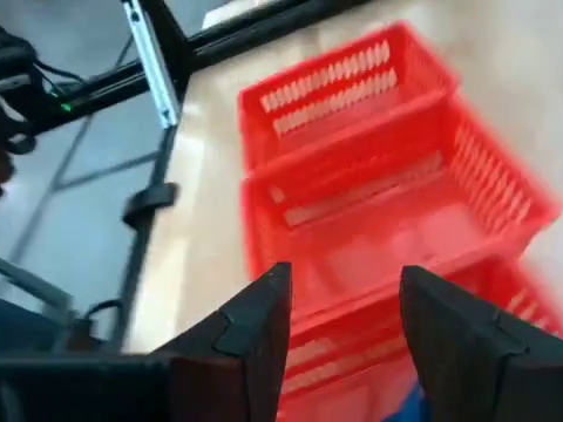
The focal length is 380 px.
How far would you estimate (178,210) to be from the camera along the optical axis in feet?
1.177

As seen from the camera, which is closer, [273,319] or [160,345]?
[273,319]

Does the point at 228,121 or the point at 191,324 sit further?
the point at 228,121

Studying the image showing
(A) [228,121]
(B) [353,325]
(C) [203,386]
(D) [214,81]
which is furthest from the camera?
(D) [214,81]

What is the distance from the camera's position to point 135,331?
0.292 meters

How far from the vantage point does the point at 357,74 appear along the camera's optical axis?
0.327m

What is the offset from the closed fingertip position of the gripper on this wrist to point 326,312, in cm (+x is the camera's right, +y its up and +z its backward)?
(0.3, -2.8, -6.9)

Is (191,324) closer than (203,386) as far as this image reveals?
No

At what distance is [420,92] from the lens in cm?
29.7

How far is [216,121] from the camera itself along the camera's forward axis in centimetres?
42.7

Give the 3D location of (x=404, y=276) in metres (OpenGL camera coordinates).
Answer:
(0.032, -0.017, -0.098)

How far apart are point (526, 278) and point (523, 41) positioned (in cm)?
26.2

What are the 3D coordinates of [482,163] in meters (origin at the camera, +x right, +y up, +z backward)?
(0.117, 0.028, -0.212)

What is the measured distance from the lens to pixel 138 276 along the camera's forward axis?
32.6 centimetres

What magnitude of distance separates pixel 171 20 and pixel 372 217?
38.2 centimetres

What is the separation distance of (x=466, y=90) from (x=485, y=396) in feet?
0.990

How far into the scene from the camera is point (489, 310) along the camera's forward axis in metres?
0.072

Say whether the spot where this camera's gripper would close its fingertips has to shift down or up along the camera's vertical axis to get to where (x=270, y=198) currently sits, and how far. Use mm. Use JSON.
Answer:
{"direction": "up", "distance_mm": 28}

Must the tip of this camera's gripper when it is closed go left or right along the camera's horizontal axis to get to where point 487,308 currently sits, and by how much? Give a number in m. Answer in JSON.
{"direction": "right", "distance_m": 0.023}

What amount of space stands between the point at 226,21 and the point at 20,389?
569 mm

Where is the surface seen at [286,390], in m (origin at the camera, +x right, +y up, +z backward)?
(0.003, -0.101, -0.212)

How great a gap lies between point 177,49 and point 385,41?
0.295 meters

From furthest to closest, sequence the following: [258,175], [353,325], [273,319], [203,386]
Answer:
[258,175] → [353,325] → [273,319] → [203,386]

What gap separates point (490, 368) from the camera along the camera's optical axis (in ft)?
0.194

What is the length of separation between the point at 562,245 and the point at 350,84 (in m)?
0.207

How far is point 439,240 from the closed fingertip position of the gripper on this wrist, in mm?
151

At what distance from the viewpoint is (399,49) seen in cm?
30.9
